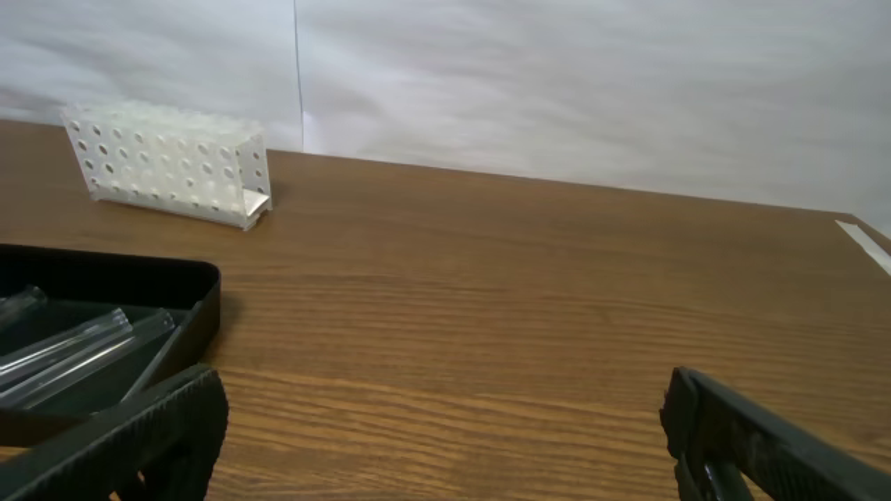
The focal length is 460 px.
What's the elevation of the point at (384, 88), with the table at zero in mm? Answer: 100 millimetres
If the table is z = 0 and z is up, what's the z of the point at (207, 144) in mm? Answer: 79 millimetres
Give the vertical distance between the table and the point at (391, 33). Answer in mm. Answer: 166 millimetres
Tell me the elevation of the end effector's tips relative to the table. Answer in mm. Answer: 172 millimetres
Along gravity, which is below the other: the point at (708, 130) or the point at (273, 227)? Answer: the point at (273, 227)
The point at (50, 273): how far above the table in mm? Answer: 29 millimetres
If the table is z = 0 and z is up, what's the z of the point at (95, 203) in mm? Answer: 0 millimetres
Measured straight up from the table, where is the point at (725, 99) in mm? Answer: 137 millimetres
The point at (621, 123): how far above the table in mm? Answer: 91 millimetres
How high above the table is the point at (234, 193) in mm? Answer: 31 millimetres
